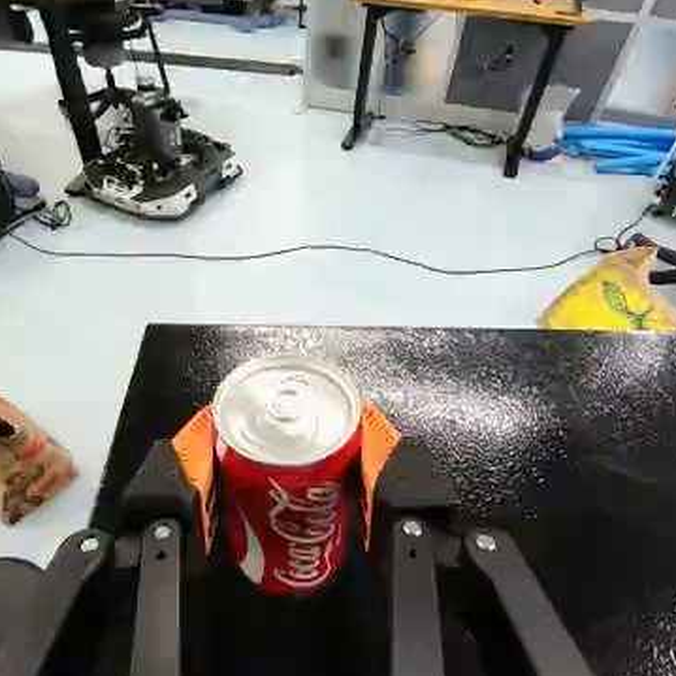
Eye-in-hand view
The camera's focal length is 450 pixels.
(1) Could you tell me whether the silver lid located at x=289, y=411 would fit into a gap 1 inch wide?
Solution: no
(2) Estimate depth: the silver lid located at x=289, y=411. A rough figure will do. Say it as you would aloud.
Solution: seven inches
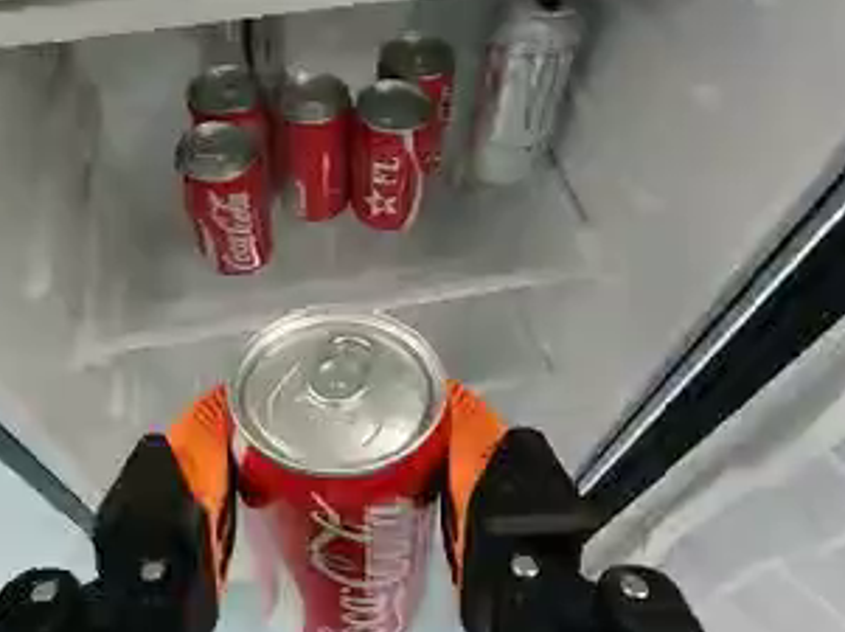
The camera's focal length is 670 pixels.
(3) Estimate depth: the red can located at x=397, y=113. A rough figure will do. Say it as you would aloud.
Solution: seventeen inches
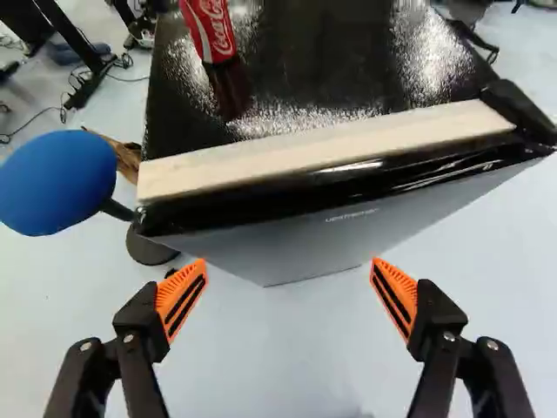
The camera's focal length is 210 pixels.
(4) Estimate depth: the pale strip located at x=246, y=161. A rough figure will do. Say it as you would aloud.
Solution: nine inches
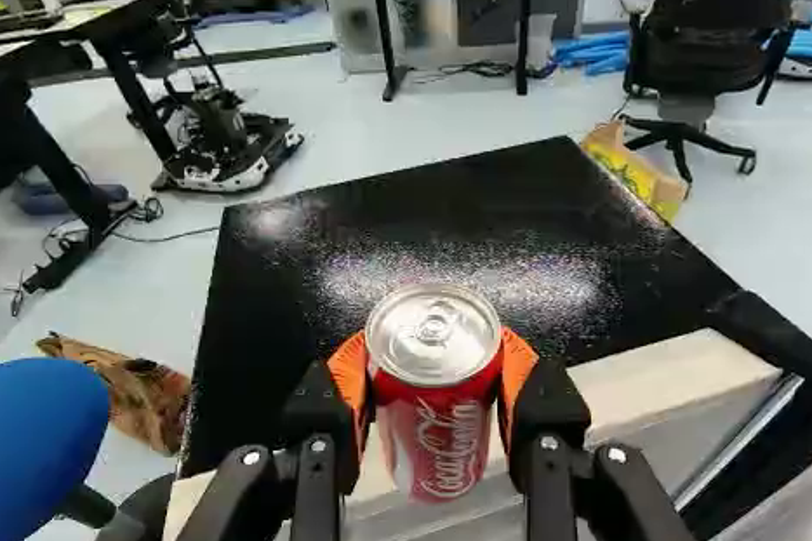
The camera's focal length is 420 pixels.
(5) Estimate depth: the silver lid located at x=432, y=334. A rough figure will do. Say it as you would aloud.
Solution: seven inches
